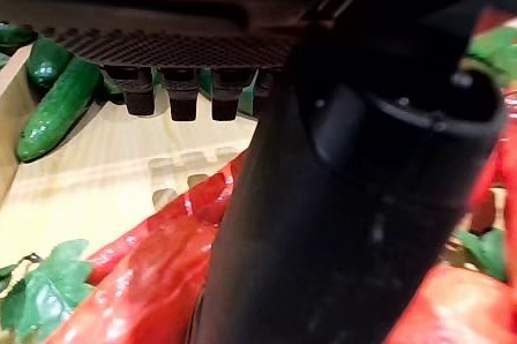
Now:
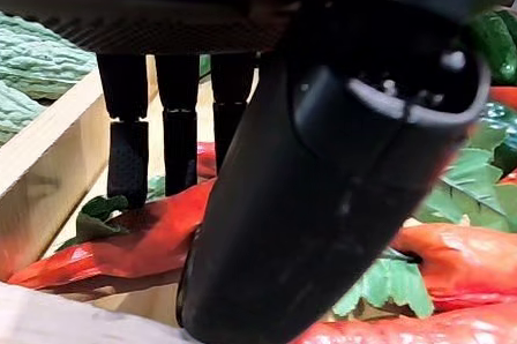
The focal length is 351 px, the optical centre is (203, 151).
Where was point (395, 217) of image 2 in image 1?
on the gripper
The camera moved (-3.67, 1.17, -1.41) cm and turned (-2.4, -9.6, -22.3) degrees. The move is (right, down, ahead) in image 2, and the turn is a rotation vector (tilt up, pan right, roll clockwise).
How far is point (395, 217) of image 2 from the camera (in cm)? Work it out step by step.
Same point in image 1: it moves with the camera, so can't triangulate
Depth by eye ≈ 4.9 cm
